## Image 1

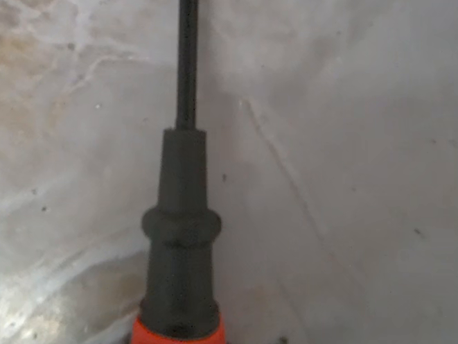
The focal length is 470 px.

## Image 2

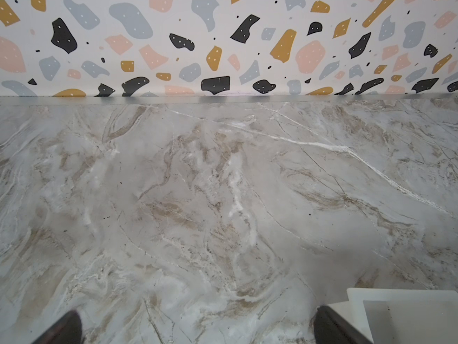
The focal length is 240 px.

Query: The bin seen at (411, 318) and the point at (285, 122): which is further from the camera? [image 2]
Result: The point at (285, 122).
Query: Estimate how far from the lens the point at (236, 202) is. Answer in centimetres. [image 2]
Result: Roughly 33.4 centimeters from the viewpoint.
